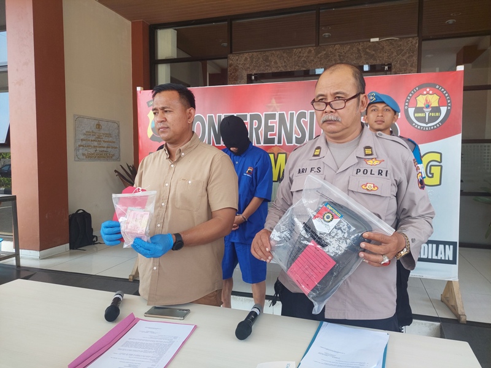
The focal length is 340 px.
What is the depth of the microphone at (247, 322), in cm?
121.4
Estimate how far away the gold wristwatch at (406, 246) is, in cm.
107.0
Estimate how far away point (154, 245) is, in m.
1.185
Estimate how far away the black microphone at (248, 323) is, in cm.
121.4
